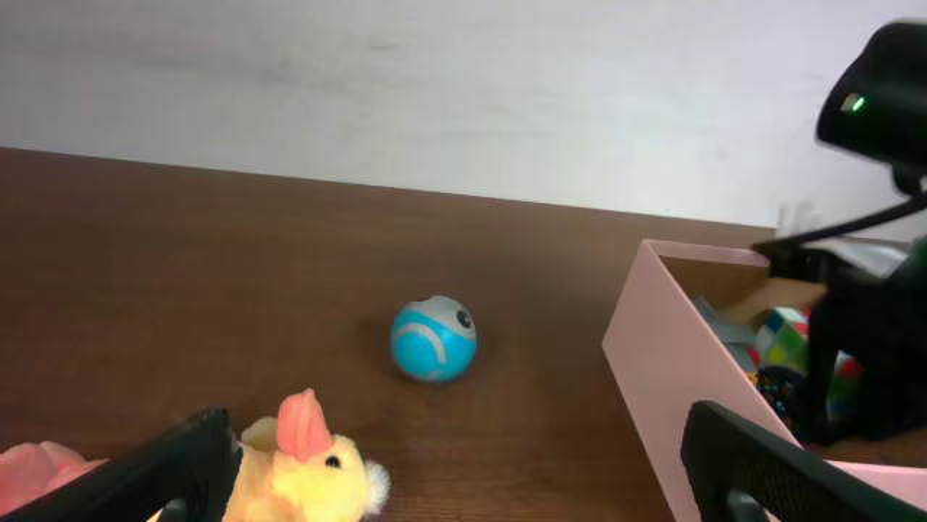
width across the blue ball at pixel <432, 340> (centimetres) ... 5.5
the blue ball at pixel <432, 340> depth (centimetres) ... 29.7
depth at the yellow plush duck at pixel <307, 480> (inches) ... 8.1
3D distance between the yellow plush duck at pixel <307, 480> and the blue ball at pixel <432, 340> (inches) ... 4.4
